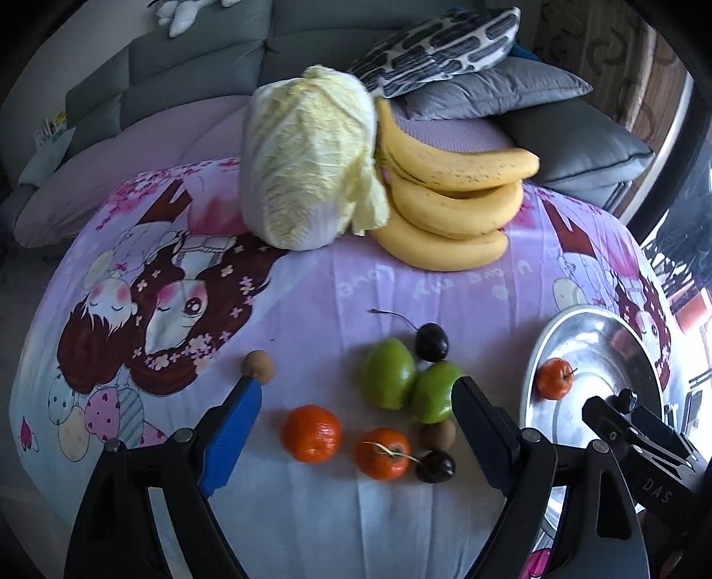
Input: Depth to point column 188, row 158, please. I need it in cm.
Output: 41.2
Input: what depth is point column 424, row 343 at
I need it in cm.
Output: 20.0
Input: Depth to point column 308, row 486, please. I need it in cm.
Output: 16.1
